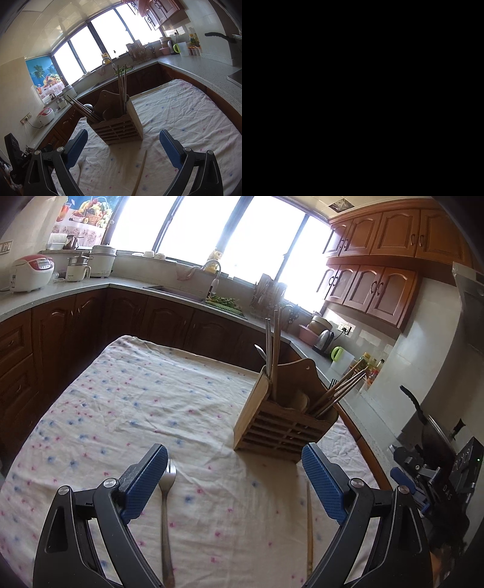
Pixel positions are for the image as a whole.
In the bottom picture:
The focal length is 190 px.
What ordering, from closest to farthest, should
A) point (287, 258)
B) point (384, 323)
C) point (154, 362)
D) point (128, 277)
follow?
point (154, 362)
point (384, 323)
point (128, 277)
point (287, 258)

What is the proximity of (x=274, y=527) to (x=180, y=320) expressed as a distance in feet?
4.14

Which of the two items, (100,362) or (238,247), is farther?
(238,247)

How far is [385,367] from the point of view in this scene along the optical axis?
2.522 feet

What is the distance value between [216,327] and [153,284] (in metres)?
0.80

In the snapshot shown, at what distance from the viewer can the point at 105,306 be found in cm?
103.8

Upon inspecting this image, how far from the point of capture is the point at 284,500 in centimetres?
26.3

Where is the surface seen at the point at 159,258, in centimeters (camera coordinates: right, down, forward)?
(-70.9, -130.7, 134.8)

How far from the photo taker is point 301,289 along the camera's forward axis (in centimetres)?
170.8

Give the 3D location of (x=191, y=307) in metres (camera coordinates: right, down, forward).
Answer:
(-0.272, -0.578, 1.130)

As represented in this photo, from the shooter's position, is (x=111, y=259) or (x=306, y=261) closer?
(x=111, y=259)

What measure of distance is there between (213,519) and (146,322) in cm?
130.9

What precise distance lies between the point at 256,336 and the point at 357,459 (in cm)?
104.4

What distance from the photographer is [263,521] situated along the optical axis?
221 millimetres

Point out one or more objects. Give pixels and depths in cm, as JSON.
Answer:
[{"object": "slatted wooden holder", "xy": [280, 427], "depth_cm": 29.3}]

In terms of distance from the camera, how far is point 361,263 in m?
0.91

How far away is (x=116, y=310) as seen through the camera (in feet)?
3.52

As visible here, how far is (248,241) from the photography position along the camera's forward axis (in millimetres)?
1428
